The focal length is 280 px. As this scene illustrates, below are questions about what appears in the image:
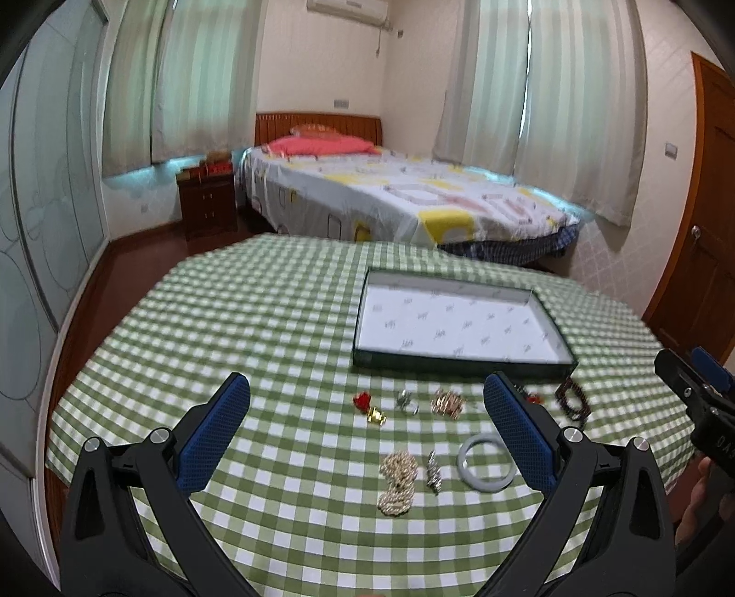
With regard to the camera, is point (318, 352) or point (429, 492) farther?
point (318, 352)

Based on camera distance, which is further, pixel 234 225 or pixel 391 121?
pixel 391 121

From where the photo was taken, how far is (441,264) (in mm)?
612

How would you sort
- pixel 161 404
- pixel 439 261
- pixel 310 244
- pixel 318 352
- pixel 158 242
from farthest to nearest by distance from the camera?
1. pixel 158 242
2. pixel 310 244
3. pixel 439 261
4. pixel 318 352
5. pixel 161 404

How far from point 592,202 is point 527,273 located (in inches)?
50.66

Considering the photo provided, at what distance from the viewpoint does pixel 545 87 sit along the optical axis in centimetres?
121.7

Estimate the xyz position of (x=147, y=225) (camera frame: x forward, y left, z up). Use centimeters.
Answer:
(186.3, 192.4, 61.6)

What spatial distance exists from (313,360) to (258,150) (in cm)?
224.4

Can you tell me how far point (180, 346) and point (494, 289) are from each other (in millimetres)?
548

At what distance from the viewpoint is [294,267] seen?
1.851 feet

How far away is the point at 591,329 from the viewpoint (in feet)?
1.502

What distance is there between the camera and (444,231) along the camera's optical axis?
30.13 inches

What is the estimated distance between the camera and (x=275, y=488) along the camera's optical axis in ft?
0.688

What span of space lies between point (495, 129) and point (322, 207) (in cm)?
151.8

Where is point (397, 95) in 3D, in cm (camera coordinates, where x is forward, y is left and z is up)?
(241.7, -30.6, 210.5)

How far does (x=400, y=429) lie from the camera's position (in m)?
0.281

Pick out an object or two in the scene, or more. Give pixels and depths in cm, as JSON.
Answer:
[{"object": "checked tablecloth", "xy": [257, 321], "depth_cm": 41.2}]

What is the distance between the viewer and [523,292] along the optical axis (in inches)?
19.87
